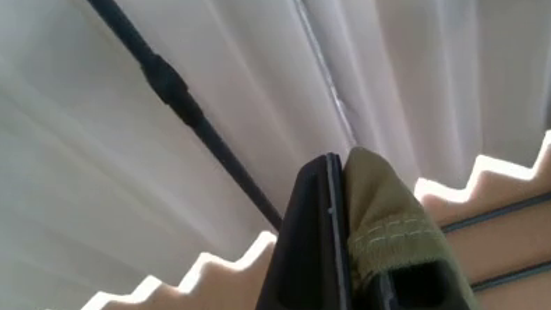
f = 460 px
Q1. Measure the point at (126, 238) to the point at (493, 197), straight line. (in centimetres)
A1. 92.1 centimetres

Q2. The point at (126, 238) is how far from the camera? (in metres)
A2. 1.115 metres

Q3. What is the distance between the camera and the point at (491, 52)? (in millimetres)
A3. 859 millimetres

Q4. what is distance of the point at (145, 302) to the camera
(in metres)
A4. 1.352 metres

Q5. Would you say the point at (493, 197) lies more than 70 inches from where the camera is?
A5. no

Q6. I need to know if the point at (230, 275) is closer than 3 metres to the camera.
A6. yes

